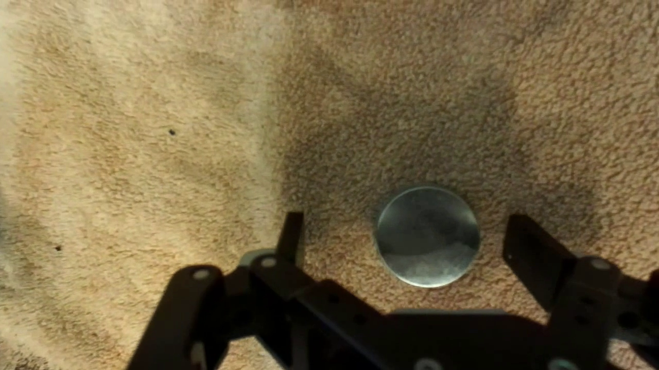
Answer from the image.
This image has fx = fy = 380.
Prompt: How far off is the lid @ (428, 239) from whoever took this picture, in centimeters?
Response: 15.5 centimeters.

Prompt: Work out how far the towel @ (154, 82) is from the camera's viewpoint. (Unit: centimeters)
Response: 18.3 centimeters.

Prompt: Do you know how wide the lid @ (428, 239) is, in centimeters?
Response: 4.1 centimeters.

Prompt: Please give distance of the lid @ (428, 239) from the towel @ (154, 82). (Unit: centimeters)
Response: 14.7 centimeters.

